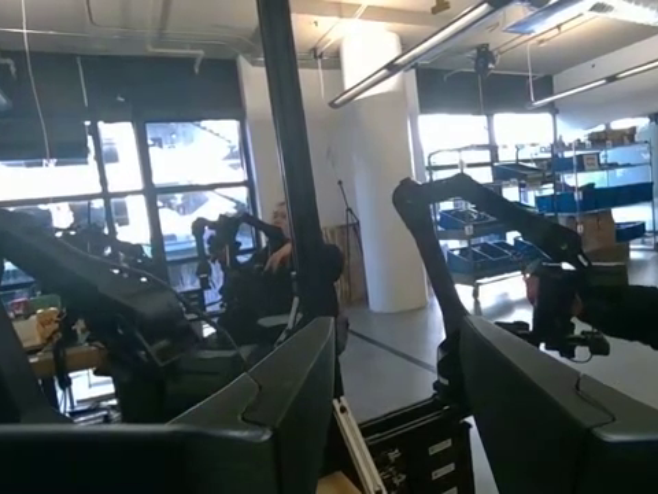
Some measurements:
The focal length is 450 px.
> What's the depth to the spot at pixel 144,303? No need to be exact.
about 46 centimetres
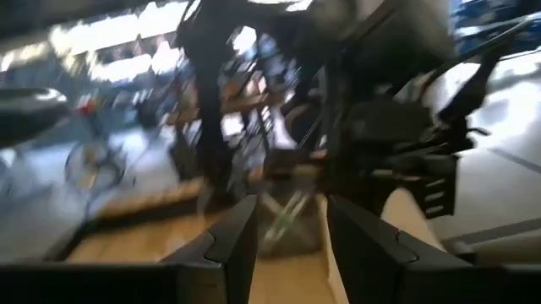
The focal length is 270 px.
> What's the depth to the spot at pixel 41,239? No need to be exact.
about 255 centimetres
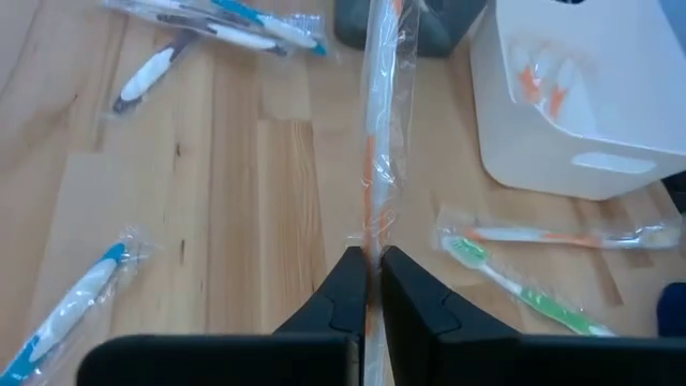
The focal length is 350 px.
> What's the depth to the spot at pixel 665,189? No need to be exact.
about 31 centimetres
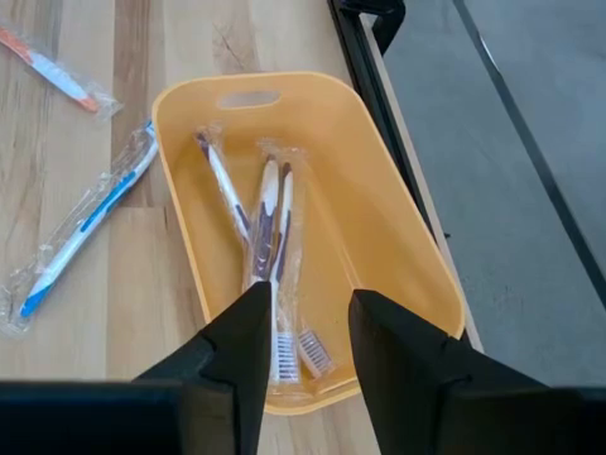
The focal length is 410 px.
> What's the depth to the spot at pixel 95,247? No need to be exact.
about 27 centimetres
